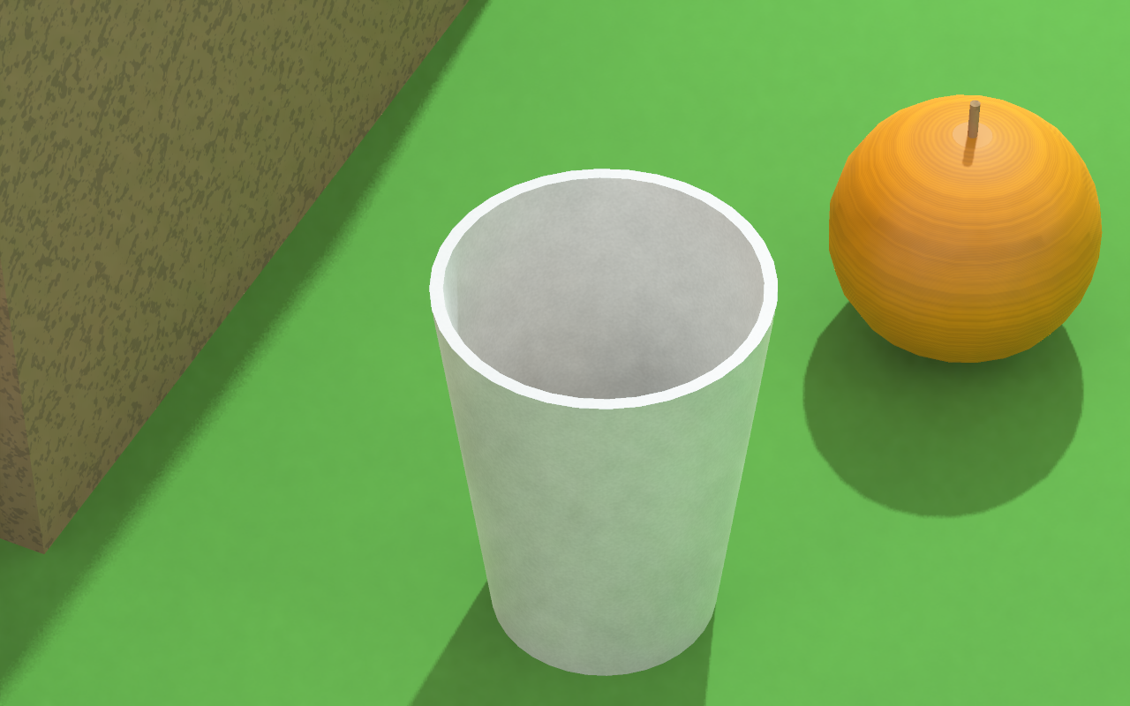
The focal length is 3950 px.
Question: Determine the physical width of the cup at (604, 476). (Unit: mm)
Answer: 69 mm

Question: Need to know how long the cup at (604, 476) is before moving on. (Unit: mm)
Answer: 118 mm

